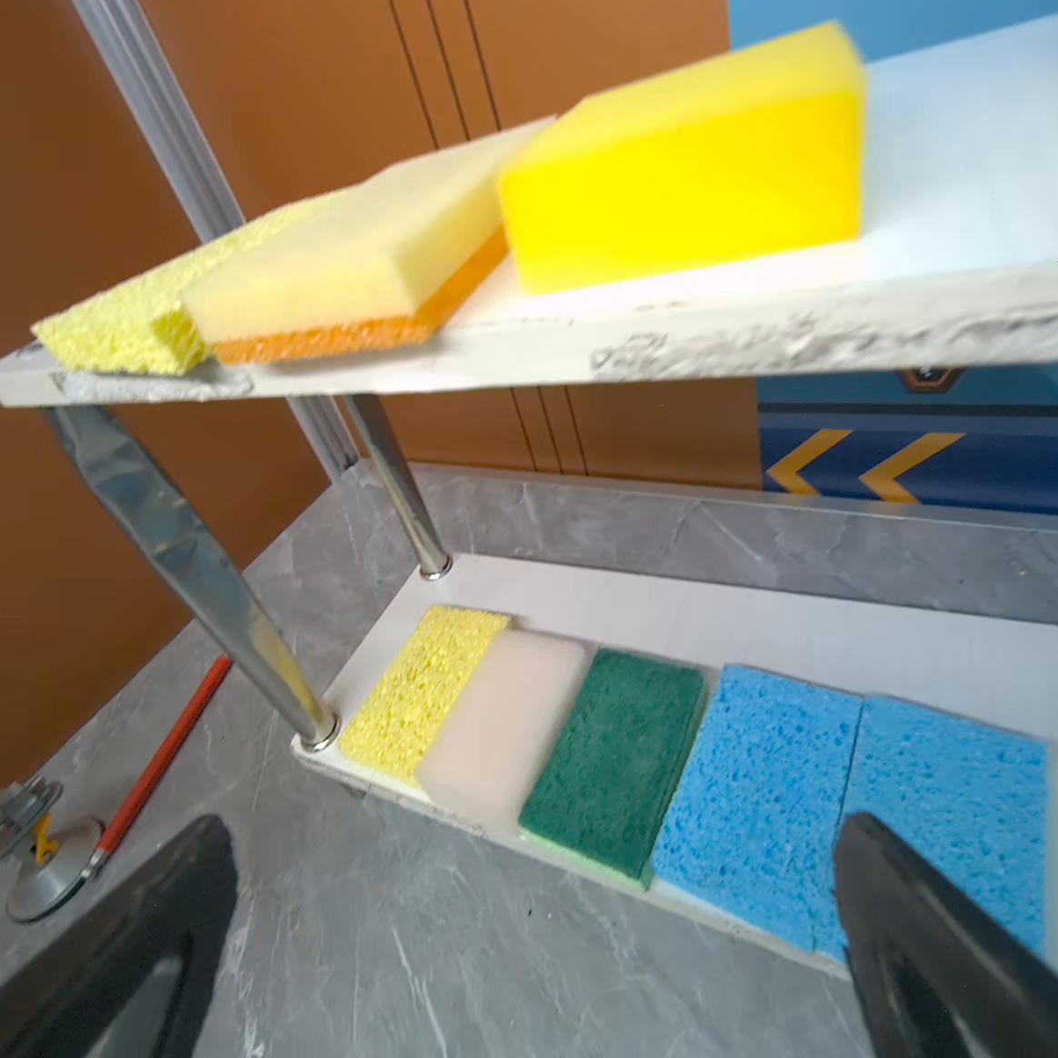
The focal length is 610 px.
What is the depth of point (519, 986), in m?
0.350
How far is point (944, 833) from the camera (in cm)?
28.4
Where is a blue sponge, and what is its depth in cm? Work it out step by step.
Position in the image: (755, 817)
Endpoints: (744, 920), (805, 685)
Size in the image = √((805 − 744)² + (920 − 685)²) = 243 px
True size ≈ 12.4 cm
Depth = focal length × true size ÷ size in the image = 610 × 12.4 ÷ 243 = 31.1 cm
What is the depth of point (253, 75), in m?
0.636
